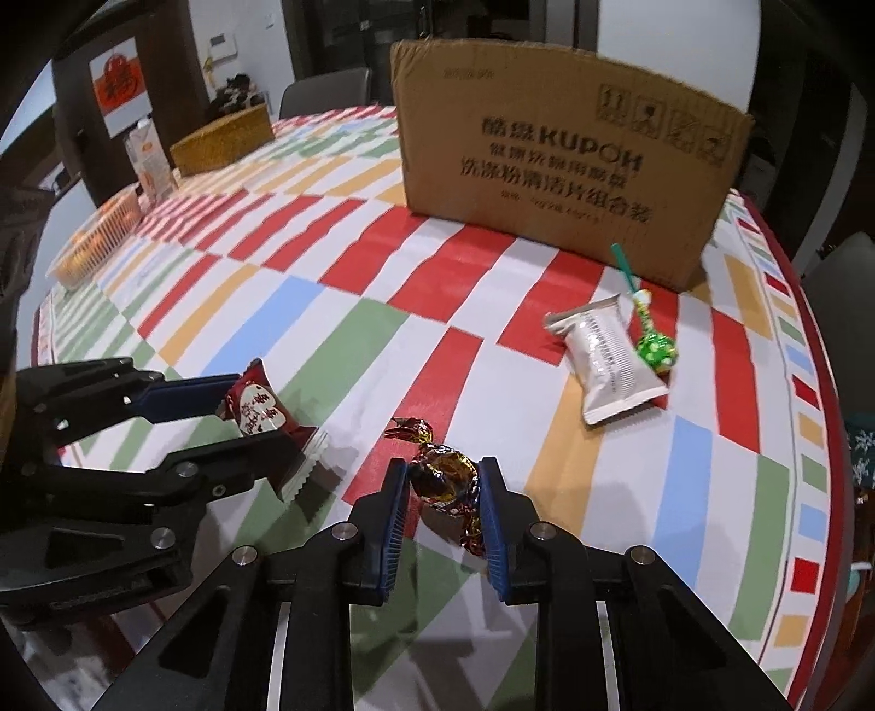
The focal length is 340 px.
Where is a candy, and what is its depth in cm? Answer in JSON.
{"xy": [442, 475], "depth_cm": 10.9}
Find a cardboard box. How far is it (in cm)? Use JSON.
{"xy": [578, 151], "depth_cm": 16.0}
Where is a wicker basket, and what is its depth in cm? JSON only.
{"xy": [223, 141], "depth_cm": 42.8}
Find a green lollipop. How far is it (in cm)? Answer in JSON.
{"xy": [657, 349], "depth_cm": 15.4}
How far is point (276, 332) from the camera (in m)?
0.200
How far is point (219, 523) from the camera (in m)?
0.133
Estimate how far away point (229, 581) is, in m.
0.054
